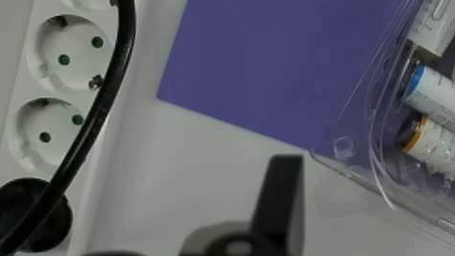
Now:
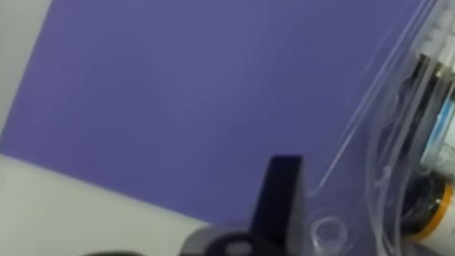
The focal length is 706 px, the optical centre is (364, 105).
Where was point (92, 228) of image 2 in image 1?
[211, 143]
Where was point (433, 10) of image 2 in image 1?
[415, 8]
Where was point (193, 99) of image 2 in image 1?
[268, 66]
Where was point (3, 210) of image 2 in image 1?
[160, 132]
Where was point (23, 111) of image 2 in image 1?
[170, 74]
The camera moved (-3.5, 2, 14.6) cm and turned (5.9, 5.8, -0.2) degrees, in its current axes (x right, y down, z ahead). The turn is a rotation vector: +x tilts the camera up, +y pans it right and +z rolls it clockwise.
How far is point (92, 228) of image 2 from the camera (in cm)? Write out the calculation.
Same point in image 1: (211, 143)
Lens distortion: small
With the camera's turn undone = (211, 143) rotated by (-5.9, -5.8, 0.2) degrees = (132, 218)
Shift in x = 132 - 92 = 40 px
Pixels from centre = 132 - 364 = -232 px
Depth = (focal length × move right - pixels from centre × move ahead) / shift = (706 × (-3.5) - (-232) × 14.6) / 40 = (-2471 - (-3387.2)) / 40 = 916.2 / 40 = 22.9 cm
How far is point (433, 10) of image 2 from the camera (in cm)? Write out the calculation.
Same point in image 1: (415, 8)
Lens distortion: small
With the camera's turn undone = (415, 8) rotated by (-5.9, -5.8, 0.2) degrees = (343, 82)
Shift in x = 343 - 433 = -90 px
Pixels from centre = 343 - 364 = -21 px
Depth = (focal length × move right - pixels from centre × move ahead) / shift = (706 × (-3.5) - (-21) × 14.6) / (-90) = (-2471 - (-306.6)) / (-90) = -2164.4 / (-90) = 24.0 cm
